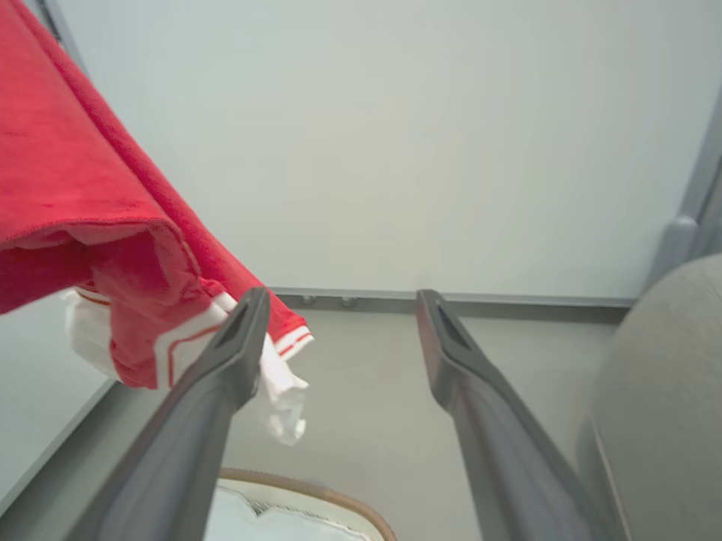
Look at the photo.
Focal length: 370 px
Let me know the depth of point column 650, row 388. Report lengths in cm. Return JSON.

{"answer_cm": 33.9}

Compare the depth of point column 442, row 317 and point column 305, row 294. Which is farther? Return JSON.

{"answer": "point column 305, row 294"}

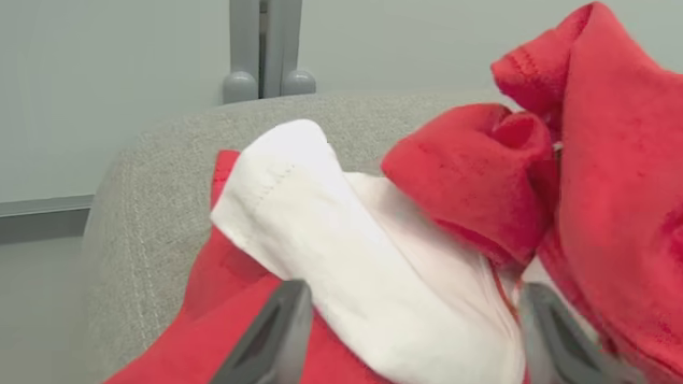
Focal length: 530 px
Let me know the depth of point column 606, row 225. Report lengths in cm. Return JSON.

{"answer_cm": 12.7}

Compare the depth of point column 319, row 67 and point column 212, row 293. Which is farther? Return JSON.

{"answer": "point column 319, row 67"}

